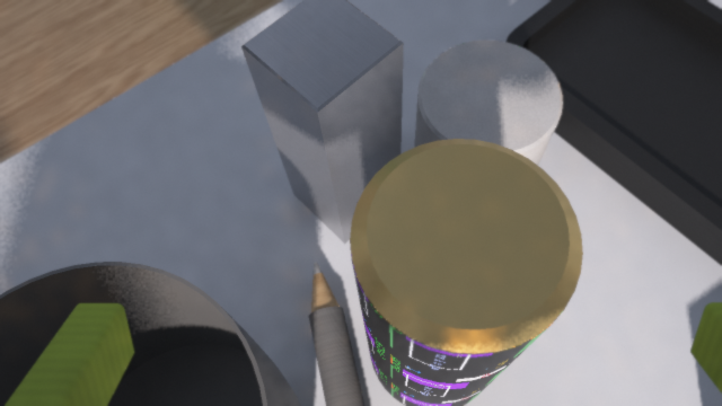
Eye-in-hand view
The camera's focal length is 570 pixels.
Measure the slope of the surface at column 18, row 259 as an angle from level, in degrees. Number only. 0
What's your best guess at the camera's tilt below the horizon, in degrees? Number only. 64
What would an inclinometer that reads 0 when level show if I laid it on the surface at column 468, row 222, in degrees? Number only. 0
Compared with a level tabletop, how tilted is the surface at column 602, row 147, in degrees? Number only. 89
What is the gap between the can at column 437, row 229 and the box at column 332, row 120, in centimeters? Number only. 4
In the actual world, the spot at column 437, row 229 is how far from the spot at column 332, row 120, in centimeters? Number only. 7
